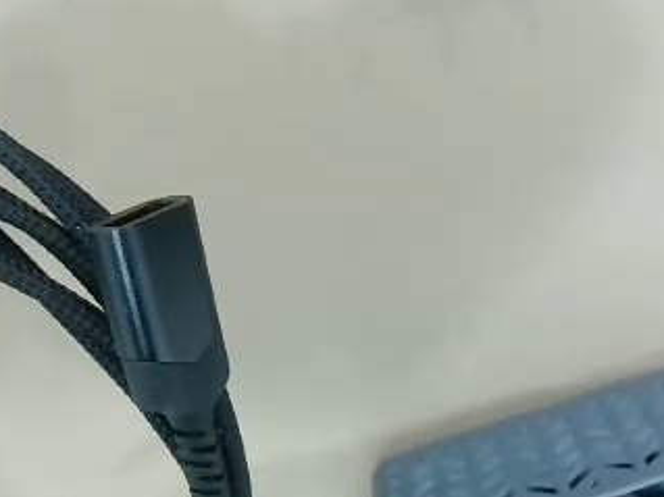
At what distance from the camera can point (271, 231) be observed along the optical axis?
1.022ft

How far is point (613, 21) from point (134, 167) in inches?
7.92

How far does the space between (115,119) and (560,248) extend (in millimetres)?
192

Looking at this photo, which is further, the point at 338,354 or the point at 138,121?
the point at 338,354

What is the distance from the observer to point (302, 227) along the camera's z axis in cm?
31.0

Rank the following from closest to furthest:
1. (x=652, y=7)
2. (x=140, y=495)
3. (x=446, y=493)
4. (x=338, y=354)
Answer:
(x=652, y=7)
(x=446, y=493)
(x=338, y=354)
(x=140, y=495)

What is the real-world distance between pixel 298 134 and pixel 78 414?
16.9cm

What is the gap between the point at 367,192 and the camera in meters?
0.306

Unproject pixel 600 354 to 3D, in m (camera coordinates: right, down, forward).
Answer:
(0.124, 0.046, 0.330)

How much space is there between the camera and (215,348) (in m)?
0.111

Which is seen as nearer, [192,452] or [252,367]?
[192,452]

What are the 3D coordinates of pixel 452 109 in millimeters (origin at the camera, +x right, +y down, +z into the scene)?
(47, -56, 294)

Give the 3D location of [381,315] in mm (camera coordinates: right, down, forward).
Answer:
(22, 28, 324)

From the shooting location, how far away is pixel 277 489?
0.355 meters

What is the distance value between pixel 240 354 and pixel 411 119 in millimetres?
126

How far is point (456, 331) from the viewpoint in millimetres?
327

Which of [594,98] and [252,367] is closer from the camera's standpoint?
[594,98]

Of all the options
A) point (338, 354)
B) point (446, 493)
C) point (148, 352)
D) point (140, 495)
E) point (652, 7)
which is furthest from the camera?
point (140, 495)

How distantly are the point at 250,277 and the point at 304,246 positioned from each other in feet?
0.088

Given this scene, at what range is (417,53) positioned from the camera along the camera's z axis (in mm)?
287

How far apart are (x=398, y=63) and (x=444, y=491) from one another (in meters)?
0.178

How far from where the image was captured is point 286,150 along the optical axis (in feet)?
0.983

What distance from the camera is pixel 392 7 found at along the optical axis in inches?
11.06
